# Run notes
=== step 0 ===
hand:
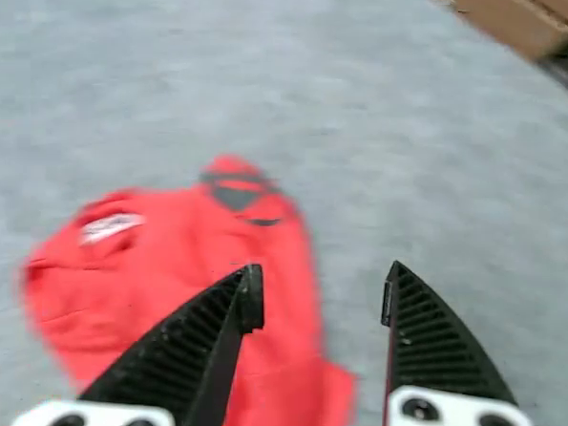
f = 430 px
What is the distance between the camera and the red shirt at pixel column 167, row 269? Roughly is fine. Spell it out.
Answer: two hundred seventy-nine millimetres
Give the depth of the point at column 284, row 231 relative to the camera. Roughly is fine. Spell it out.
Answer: two hundred ninety-one millimetres
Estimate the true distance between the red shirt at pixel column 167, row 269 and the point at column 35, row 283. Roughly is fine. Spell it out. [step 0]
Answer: eighty-two millimetres
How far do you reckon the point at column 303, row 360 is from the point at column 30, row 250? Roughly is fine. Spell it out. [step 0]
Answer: one hundred ninety-six millimetres
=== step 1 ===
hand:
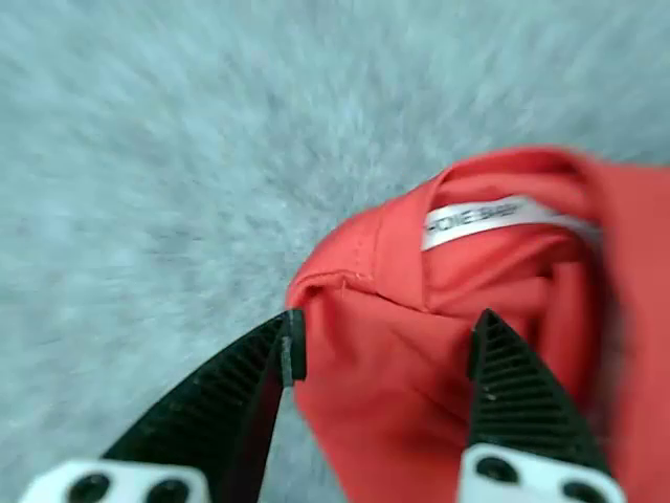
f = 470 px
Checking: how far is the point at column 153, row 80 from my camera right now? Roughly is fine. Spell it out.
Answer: one hundred twenty-five millimetres
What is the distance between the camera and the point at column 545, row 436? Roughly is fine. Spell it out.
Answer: eighty-three millimetres
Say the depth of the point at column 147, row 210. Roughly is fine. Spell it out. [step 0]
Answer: two hundred eighty-nine millimetres
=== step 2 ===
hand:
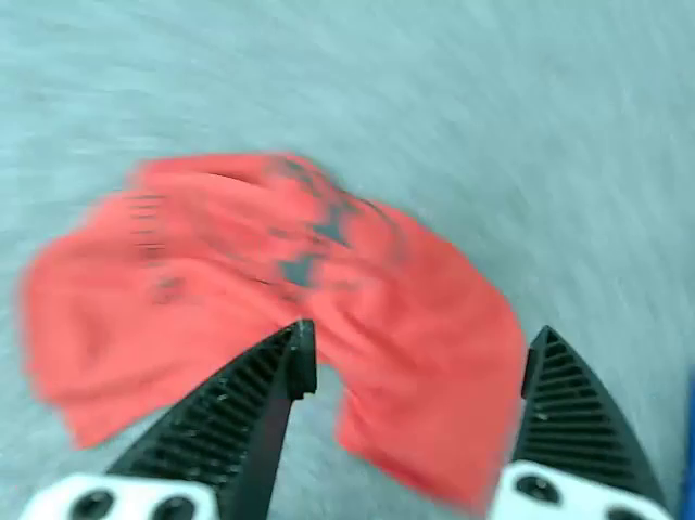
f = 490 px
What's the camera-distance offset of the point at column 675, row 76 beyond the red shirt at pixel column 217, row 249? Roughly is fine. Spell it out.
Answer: ninety-six millimetres
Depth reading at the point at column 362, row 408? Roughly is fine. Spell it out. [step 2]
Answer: three hundred thirty millimetres
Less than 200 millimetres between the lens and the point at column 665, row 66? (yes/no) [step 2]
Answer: no
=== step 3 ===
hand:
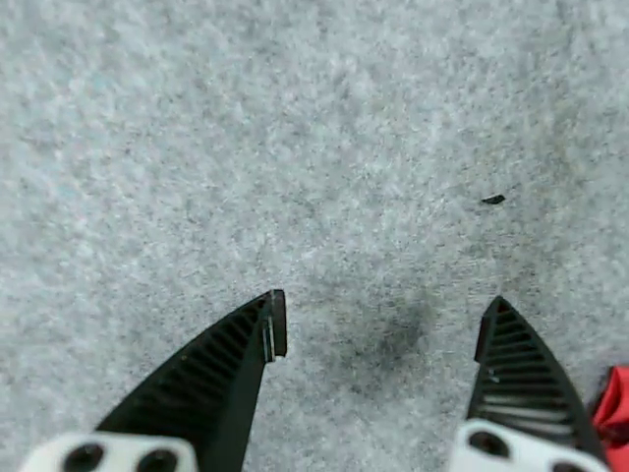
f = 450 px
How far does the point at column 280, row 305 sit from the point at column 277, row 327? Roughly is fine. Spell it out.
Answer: six millimetres
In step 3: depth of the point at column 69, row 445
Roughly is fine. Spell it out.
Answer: seventy-two millimetres
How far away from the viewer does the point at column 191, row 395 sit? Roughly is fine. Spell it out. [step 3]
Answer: eighty-nine millimetres
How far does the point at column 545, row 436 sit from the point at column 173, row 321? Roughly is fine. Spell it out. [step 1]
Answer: ninety-six millimetres
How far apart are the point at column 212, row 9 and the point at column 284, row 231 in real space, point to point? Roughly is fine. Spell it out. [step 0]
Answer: two hundred three millimetres
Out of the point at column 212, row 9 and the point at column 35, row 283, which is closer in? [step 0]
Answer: the point at column 35, row 283
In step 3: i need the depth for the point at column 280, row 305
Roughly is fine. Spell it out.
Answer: one hundred twenty-seven millimetres
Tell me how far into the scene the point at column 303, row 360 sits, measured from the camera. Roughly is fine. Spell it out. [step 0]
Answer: two hundred seventy-seven millimetres
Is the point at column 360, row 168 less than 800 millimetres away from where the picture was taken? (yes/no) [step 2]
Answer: yes
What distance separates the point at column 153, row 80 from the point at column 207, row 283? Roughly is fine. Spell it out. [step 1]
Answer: fifty-five millimetres
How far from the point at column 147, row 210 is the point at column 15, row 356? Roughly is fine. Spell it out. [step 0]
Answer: one hundred twenty-two millimetres
